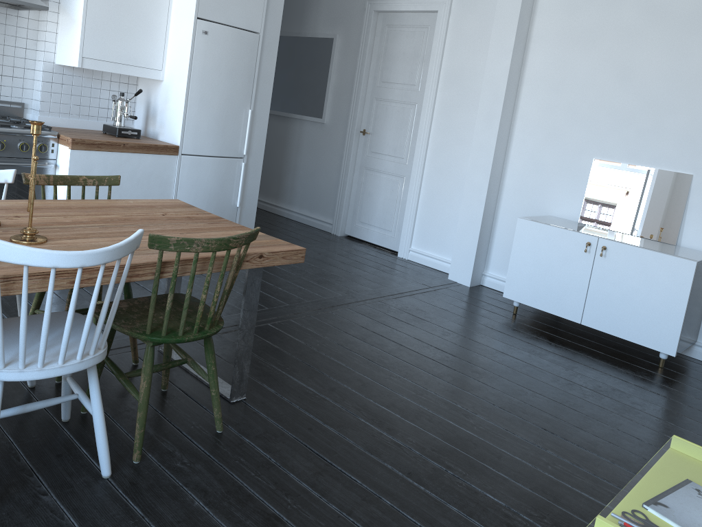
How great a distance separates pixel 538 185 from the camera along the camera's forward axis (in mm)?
4910

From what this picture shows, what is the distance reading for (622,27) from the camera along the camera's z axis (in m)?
4.34

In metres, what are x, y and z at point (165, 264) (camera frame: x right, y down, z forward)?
(-0.63, 0.00, 2.08)

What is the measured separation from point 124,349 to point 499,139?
3.34m

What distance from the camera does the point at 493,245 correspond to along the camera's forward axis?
17.2 feet

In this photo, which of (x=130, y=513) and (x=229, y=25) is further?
(x=229, y=25)

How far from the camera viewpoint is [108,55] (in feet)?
13.5

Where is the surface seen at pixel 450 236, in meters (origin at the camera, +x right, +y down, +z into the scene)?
(0.91, -0.25, 5.53)

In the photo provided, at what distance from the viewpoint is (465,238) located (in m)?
5.19

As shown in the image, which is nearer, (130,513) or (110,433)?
(130,513)

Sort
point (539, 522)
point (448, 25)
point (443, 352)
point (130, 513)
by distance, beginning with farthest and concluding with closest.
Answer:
point (448, 25), point (443, 352), point (539, 522), point (130, 513)

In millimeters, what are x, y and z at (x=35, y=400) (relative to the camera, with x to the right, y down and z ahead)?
(-1255, 538, 2486)

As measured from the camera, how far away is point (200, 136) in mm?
4458

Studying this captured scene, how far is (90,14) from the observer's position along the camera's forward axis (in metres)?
3.93

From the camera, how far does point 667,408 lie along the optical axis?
3377 mm

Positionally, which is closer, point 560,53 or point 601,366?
point 601,366

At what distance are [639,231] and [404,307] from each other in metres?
1.79

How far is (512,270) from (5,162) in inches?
138

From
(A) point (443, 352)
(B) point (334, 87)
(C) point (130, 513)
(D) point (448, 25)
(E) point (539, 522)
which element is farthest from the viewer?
(B) point (334, 87)

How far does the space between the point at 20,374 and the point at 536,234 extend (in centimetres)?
350

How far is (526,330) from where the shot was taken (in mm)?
4298

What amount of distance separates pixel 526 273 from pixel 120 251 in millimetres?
3295

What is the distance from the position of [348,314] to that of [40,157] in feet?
7.39
